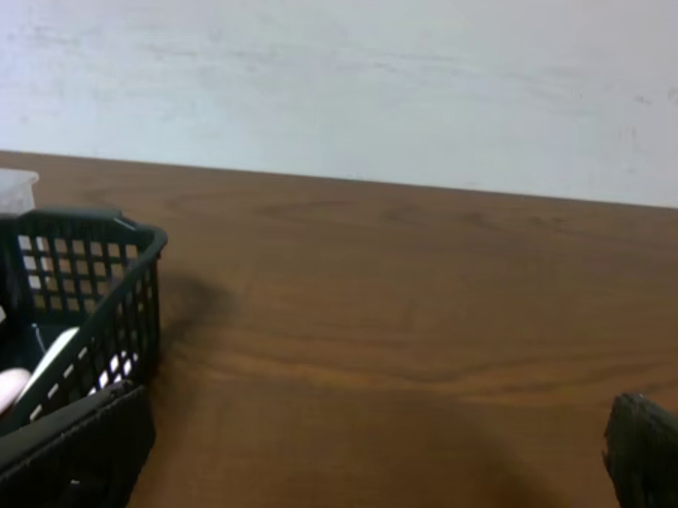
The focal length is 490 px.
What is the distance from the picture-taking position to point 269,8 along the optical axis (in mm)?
511

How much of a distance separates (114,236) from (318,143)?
0.317 meters

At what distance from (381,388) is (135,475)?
0.242 metres

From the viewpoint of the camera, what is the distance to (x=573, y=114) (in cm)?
53.5

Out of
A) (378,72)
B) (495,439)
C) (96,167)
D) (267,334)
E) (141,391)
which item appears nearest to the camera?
(141,391)

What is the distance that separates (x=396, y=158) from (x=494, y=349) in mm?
303

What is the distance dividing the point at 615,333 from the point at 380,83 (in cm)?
35.2

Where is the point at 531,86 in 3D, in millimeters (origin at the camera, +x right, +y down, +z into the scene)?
(215, -187, 524)

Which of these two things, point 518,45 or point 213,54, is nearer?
point 518,45

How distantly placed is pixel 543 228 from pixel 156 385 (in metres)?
0.415

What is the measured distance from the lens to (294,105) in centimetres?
56.6

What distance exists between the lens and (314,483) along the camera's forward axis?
0.873 ft

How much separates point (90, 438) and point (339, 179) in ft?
1.799

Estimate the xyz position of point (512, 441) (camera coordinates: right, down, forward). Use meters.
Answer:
(0.106, 0.114, 0.289)

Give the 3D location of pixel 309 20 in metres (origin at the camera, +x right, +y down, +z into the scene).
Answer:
(-0.030, -0.247, 0.512)

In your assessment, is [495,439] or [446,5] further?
[446,5]

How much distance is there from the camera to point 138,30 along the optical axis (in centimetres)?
54.1

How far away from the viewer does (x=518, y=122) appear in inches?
21.58

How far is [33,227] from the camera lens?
13.01 inches

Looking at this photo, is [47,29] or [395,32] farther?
[47,29]

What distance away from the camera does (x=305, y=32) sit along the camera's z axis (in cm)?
51.9

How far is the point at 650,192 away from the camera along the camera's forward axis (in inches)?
22.64

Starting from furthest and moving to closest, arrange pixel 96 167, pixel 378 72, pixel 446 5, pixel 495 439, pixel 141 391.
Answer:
pixel 96 167
pixel 378 72
pixel 446 5
pixel 495 439
pixel 141 391
